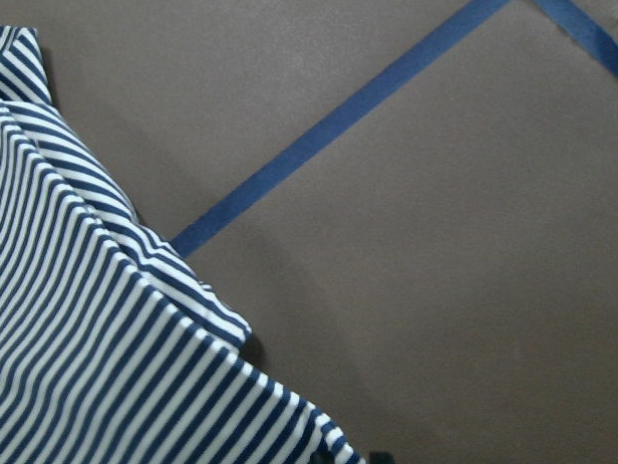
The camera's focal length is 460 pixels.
The distance from the camera to the surface at (608, 247) is 158 mm.
The distance from the camera to the surface at (323, 239) is 178 mm.
From the lens, the surface at (455, 252) is about 168 mm away.
The depth of the surface at (605, 42) is 170 mm.
From the viewpoint of this photo, the surface at (197, 79) is 203 mm away.
Looking through the camera, the surface at (615, 165) is about 162 mm away.
